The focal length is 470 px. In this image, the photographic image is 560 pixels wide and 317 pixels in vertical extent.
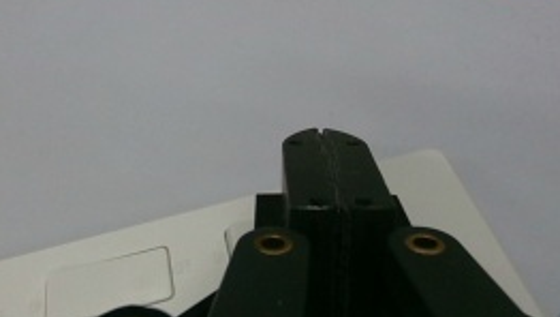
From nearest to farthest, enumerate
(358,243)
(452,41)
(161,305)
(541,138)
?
(358,243) < (161,305) < (541,138) < (452,41)

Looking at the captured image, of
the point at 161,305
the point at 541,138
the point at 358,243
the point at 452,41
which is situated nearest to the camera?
the point at 358,243

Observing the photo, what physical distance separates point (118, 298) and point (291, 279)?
0.061m

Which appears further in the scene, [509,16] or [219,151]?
[509,16]

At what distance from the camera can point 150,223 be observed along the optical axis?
0.119 m

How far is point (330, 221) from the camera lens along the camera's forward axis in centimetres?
7.8

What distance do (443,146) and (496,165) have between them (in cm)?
1.8

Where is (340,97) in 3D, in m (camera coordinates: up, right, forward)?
(0.023, 0.023, 0.175)

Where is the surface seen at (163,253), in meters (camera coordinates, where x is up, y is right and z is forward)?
(-0.023, -0.028, 0.114)

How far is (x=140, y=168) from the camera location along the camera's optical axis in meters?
0.160

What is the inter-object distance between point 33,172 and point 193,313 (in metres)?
0.121

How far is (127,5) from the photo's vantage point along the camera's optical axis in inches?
8.63

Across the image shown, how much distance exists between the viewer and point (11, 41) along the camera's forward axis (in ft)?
0.680

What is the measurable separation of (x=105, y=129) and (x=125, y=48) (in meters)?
0.046

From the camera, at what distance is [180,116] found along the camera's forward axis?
174 millimetres

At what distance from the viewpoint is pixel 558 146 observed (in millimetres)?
156

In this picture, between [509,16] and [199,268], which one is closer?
[199,268]

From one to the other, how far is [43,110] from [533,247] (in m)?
0.177

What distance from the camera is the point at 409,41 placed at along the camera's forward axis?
0.191m

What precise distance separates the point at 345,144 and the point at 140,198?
0.265 feet

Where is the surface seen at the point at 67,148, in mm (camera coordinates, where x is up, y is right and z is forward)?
(4, -77, 168)

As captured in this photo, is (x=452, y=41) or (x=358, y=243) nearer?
(x=358, y=243)

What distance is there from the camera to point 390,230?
0.078 metres
